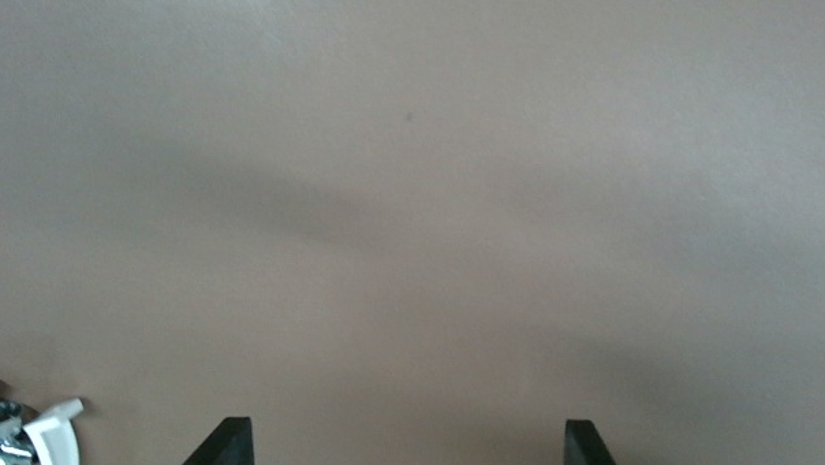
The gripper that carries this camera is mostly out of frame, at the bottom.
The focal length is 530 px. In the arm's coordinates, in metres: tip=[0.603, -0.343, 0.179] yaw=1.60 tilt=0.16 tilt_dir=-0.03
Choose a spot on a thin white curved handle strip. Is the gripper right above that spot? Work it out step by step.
Thin white curved handle strip: pixel (49, 432)
Spot straight below the gripper: (427, 274)
Error right in the image ≈ -0.262 m
Error up in the image ≈ -0.104 m
Image right, in the arm's axes = (cos(yaw), sin(yaw)) = (cos(1.60), sin(1.60)) = (-0.029, 1.000)
Image up, in the arm's axes = (-sin(yaw), cos(yaw)) = (-1.000, -0.029)
Move = error right × image right + error up × image up = -0.262 × (-0.029, 1.000) + (-0.104) × (-1.000, -0.029) = (0.112, -0.259) m
New position = tip + move = (0.603, -0.343) + (0.112, -0.259) = (0.715, -0.602) m
Distance to move = √(0.112² + (-0.259)²) = 0.282 m
Lined up (within 0.02 m)? 0.282 ≥ 0.02, so no
